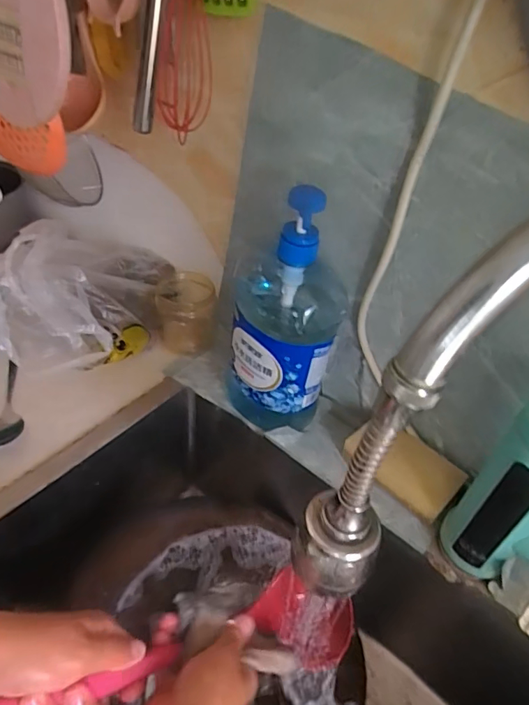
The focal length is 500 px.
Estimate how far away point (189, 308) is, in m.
0.581
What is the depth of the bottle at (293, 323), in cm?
49.9
